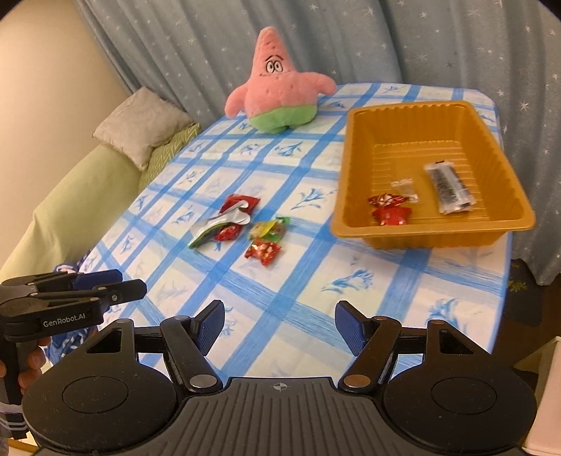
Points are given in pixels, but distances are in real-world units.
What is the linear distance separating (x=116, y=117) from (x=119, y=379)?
1.56 m

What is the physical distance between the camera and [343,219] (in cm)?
26.0

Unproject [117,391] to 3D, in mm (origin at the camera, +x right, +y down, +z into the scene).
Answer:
(-38, 35, 46)

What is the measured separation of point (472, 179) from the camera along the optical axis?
29.0 centimetres

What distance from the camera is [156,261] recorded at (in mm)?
443

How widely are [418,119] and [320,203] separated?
22.3 cm

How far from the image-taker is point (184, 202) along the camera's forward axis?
537 mm

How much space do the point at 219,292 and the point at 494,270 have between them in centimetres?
34.0

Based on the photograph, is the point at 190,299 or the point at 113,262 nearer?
the point at 190,299

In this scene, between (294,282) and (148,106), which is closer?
(294,282)

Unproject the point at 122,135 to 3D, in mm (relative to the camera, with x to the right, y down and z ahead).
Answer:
(-831, -567, 1131)

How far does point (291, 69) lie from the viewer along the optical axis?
0.49 metres

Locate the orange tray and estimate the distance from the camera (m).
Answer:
(355, 157), 0.327 m

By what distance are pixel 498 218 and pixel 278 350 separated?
0.29 metres

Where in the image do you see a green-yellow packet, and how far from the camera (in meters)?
(269,229), 0.358 meters

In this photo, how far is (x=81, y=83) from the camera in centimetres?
107.5

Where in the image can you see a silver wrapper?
[224,222]

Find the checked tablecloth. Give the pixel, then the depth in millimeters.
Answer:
(301, 280), 307 millimeters

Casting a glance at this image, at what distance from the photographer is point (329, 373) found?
0.737 ft

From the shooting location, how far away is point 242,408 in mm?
48

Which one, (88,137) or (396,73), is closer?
(396,73)

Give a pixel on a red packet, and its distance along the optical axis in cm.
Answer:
(264, 251), 33.9 cm

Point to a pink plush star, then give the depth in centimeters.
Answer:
(279,84), 47.1 centimeters
